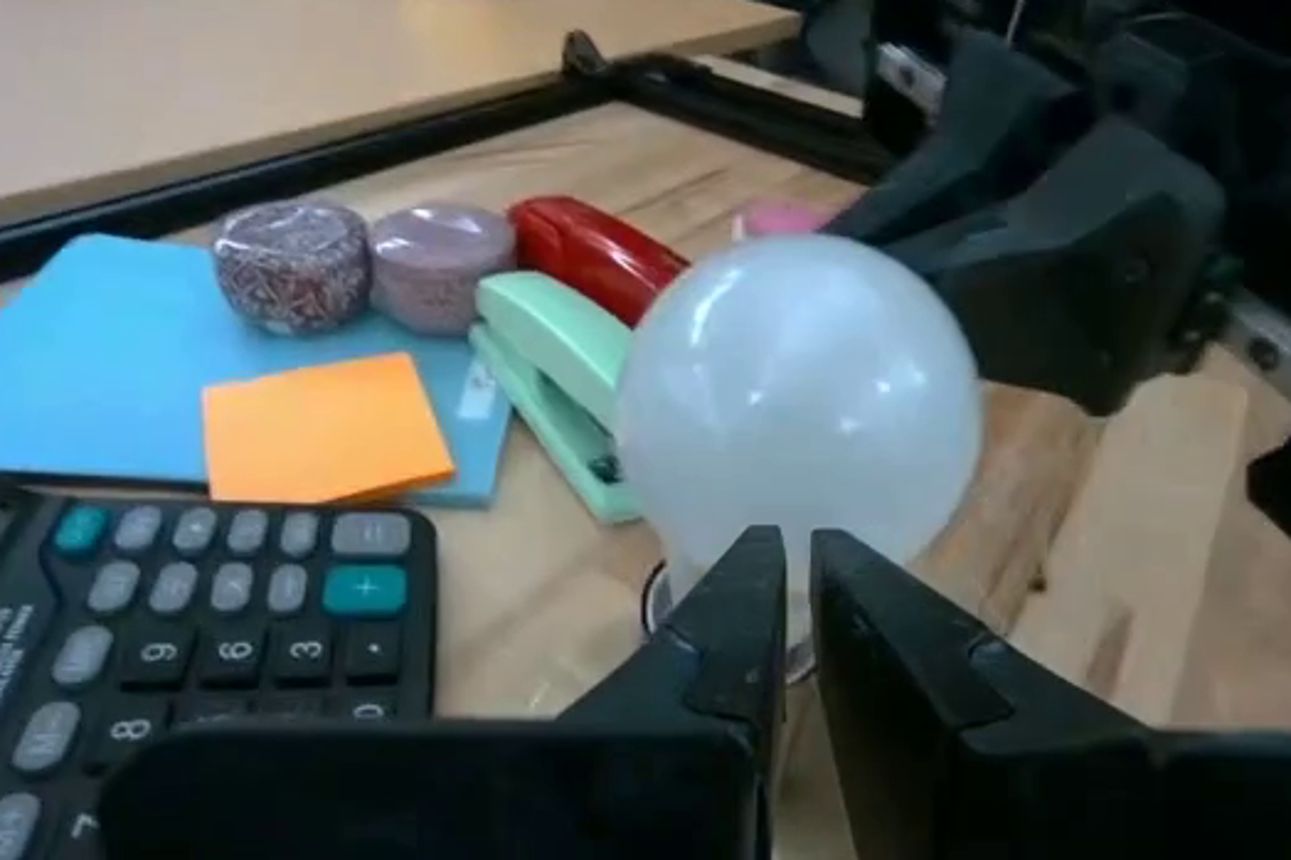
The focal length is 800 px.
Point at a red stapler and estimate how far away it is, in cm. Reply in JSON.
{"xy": [580, 245], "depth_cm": 33.0}
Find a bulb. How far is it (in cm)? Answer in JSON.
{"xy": [799, 395], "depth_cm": 12.0}
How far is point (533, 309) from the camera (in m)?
0.297
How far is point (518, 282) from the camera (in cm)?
31.8
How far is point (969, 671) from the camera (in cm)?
6.5
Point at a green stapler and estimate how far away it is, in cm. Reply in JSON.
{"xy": [553, 343], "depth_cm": 28.6}
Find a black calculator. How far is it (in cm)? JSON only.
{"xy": [119, 622], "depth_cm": 19.8}
